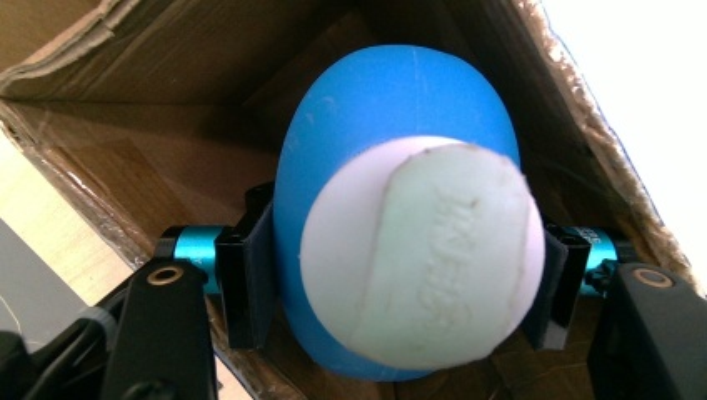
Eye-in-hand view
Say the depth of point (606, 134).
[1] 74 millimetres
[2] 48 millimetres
[1]
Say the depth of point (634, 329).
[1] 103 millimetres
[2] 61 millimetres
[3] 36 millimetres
[2]
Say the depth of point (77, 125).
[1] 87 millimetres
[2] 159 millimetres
[1]
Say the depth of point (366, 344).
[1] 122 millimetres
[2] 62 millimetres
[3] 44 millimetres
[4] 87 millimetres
[2]
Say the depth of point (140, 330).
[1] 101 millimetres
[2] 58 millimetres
[2]
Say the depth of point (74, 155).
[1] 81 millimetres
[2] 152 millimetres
[1]
